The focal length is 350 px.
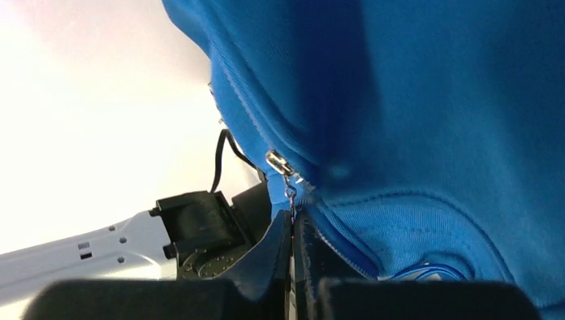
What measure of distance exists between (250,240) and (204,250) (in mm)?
47

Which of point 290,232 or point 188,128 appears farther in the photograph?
point 188,128

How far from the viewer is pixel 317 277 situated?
76 millimetres

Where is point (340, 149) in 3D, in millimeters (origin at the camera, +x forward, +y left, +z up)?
(160, -26, 5)

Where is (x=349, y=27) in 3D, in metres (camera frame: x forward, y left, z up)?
(0.137, -0.026, 0.052)

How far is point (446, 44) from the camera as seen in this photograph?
12.0cm

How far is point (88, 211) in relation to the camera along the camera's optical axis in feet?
2.043

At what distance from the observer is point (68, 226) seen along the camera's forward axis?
619 mm

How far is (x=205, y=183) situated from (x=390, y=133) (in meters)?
0.599

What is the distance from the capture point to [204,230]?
334 mm

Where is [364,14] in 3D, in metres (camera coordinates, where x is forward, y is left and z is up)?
(0.133, -0.031, 0.055)

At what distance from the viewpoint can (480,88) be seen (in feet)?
0.384

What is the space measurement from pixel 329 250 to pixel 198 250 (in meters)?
0.250

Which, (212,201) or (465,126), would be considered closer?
(465,126)

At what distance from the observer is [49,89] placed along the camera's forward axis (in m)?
0.519

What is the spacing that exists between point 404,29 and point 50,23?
1.718 feet

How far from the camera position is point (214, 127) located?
664 mm

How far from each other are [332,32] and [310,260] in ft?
0.304

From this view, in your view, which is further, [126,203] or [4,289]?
[126,203]

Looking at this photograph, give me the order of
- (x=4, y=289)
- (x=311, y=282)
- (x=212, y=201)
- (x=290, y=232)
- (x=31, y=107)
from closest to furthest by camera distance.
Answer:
(x=311, y=282)
(x=290, y=232)
(x=4, y=289)
(x=212, y=201)
(x=31, y=107)

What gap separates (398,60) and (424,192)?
0.056 metres

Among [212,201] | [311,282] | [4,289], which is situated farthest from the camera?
[212,201]

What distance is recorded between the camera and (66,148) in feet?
1.848
